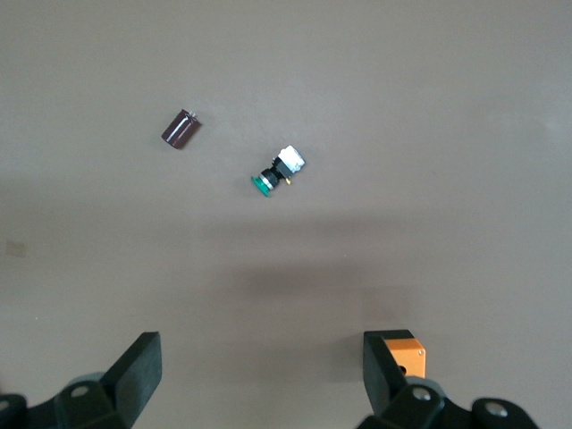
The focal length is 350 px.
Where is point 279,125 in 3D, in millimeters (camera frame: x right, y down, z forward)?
(-13, -134, 513)

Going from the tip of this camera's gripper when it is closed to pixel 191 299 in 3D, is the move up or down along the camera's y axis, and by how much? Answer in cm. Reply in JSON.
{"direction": "down", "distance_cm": 7.4}

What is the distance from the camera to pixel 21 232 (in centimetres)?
52.7

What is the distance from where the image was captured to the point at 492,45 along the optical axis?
504 mm

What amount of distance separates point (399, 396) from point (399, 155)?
0.463 m

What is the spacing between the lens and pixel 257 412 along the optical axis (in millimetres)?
579

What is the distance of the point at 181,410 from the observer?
57.5 centimetres

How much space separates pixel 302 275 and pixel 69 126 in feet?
1.364

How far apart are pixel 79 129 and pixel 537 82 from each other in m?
0.685

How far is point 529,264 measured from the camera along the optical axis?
553 millimetres

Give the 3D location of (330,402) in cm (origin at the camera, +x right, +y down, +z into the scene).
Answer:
(7.1, 31.5, 57.9)

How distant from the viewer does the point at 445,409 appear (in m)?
0.101

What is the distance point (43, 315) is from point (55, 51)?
40.2cm

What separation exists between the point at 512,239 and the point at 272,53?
0.472 metres

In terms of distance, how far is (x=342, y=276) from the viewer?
0.549m

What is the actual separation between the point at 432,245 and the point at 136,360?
50.6cm

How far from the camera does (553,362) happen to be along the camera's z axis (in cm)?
57.8

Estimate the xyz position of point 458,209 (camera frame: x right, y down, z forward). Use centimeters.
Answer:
(26.6, -1.0, 53.8)

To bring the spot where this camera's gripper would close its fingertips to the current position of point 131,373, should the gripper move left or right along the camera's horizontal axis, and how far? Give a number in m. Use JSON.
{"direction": "left", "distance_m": 0.044}

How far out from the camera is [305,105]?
510 millimetres

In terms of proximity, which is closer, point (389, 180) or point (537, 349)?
point (389, 180)

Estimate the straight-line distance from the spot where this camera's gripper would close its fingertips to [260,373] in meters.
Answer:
0.453

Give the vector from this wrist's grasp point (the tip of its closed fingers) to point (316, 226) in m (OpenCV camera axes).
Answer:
(0.055, -0.043, 0.372)

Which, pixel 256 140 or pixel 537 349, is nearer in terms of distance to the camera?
pixel 256 140
